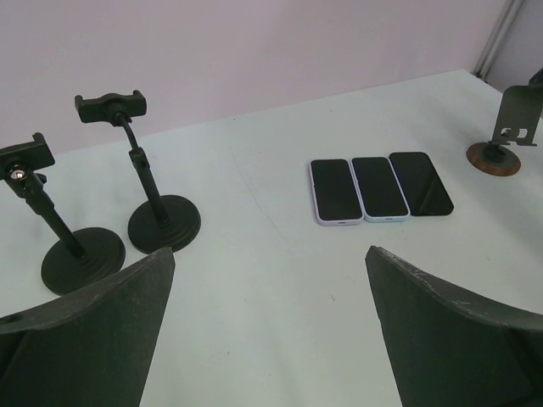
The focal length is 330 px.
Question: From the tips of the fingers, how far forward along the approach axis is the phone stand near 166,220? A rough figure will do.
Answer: Roughly 0.23 m ahead of the tips.

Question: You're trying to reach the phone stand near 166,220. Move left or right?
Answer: left

